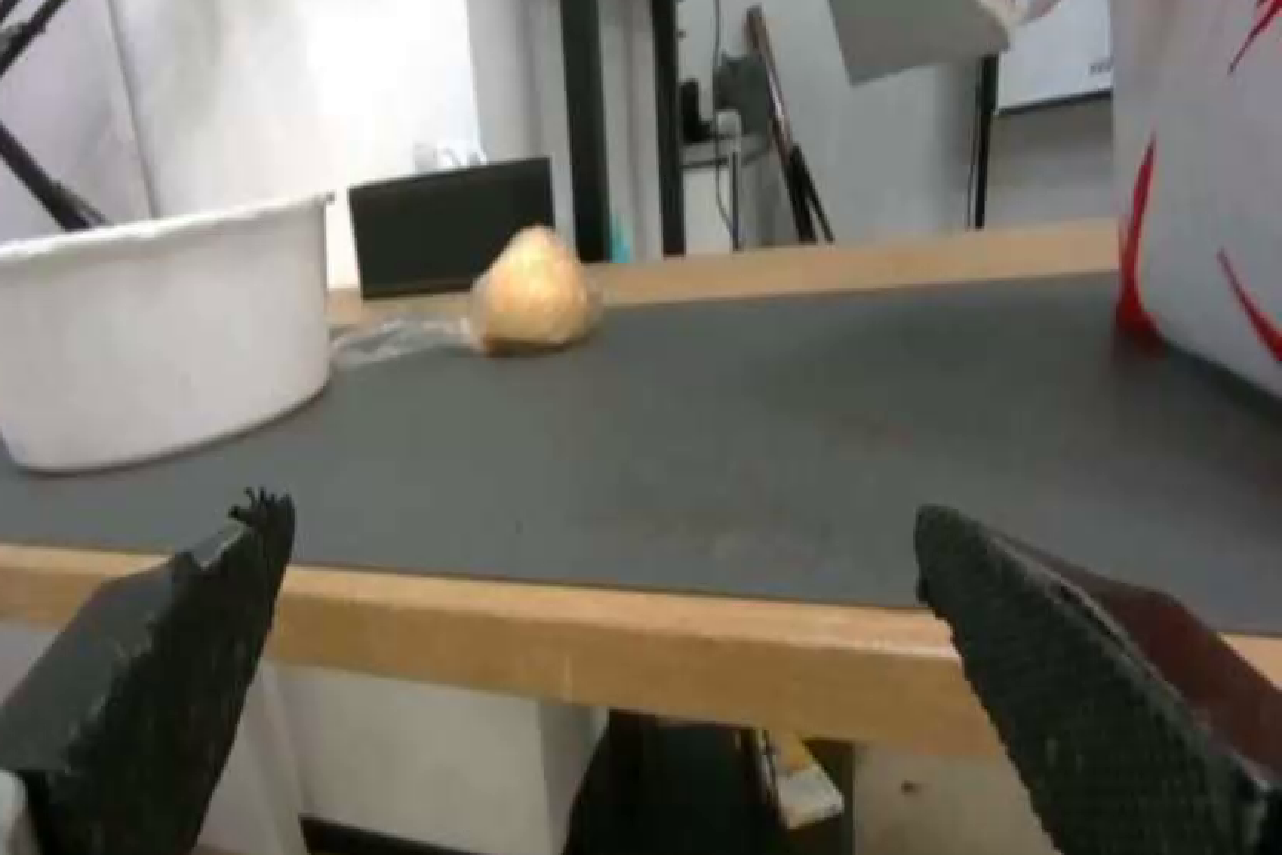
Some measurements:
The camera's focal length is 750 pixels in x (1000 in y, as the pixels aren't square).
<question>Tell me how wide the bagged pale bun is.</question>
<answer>3.2 inches</answer>
